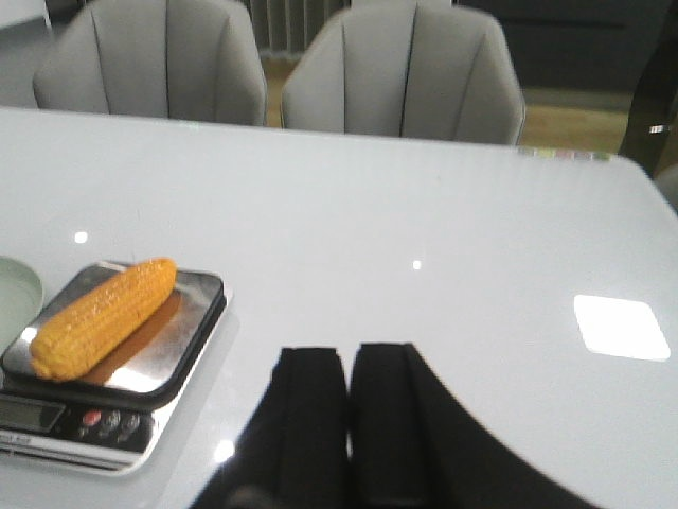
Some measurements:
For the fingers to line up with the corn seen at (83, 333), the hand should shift 7.3 inches left.
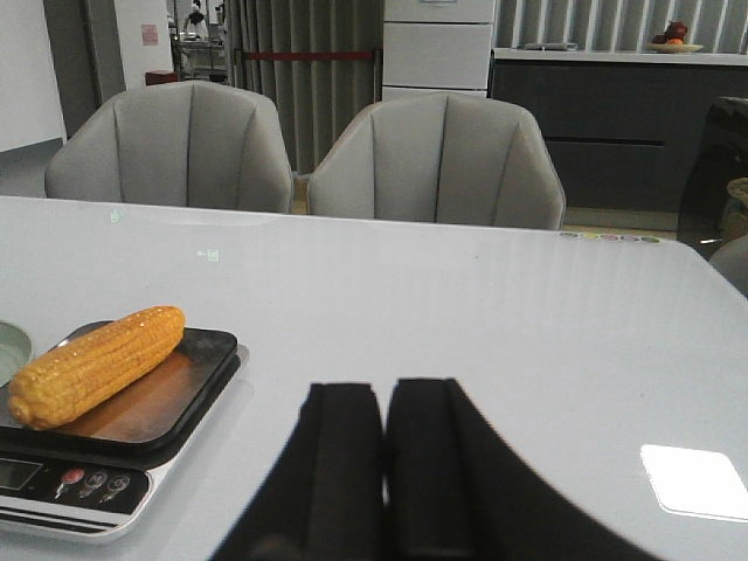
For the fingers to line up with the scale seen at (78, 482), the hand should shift 6.9 inches left.
